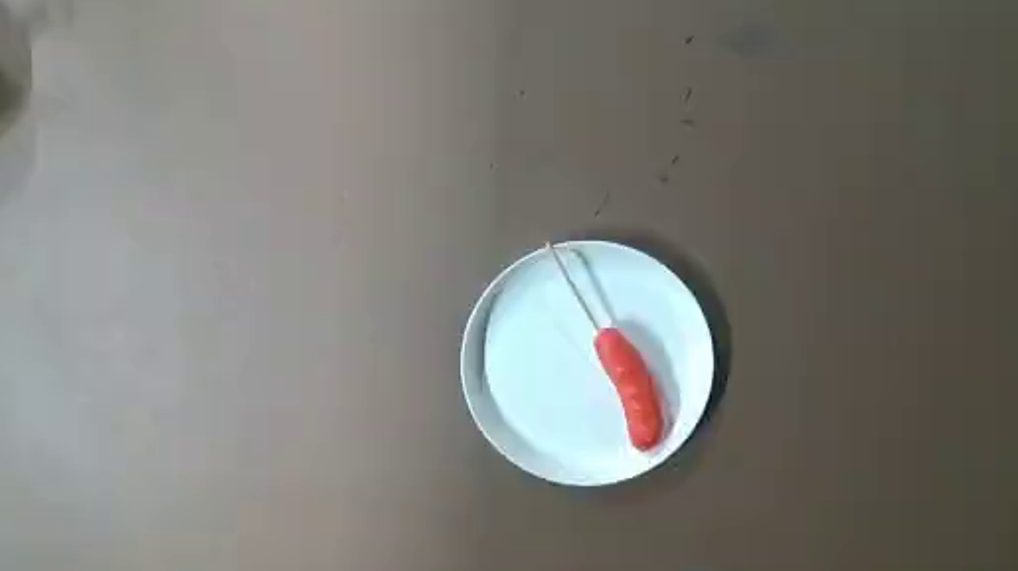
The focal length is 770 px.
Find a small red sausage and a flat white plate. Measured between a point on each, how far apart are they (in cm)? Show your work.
Small red sausage: at (629, 384), depth ≈ 54.7 cm
Flat white plate: at (530, 402), depth ≈ 57.9 cm
Difference in the image plane ≈ 7.1 cm
Depth difference = 57.9 − 54.7 = 3.2 cm
Distance = √(difference in the image plane² + depth difference²) = √(7.1² + 3.2²) = 7.8 cm
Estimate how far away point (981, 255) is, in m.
0.537
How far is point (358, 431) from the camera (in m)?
0.598
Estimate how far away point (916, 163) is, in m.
0.531
